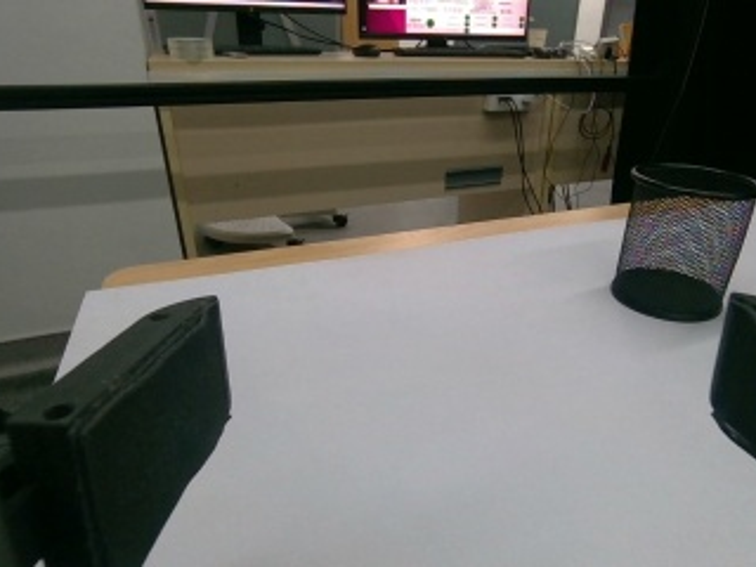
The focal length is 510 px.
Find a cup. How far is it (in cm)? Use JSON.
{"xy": [693, 199], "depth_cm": 34.0}
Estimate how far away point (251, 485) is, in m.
0.233
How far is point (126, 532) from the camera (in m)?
0.063
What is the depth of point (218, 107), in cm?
131.9
